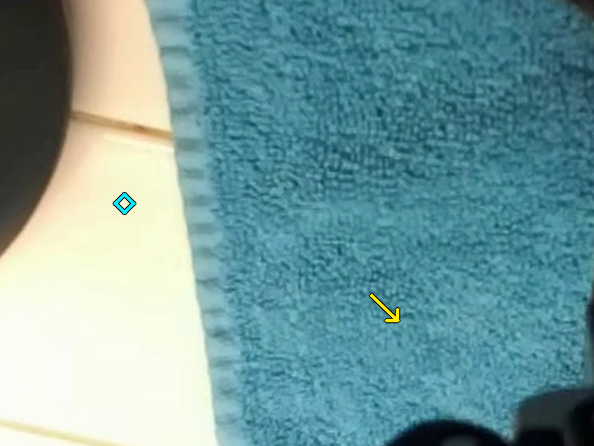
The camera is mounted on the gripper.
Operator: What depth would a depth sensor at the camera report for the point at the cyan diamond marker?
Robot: 25.8 cm.
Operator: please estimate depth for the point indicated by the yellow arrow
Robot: About 24.8 cm from the camera.
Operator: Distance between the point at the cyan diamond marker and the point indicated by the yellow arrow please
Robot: Close to 6.9 cm.
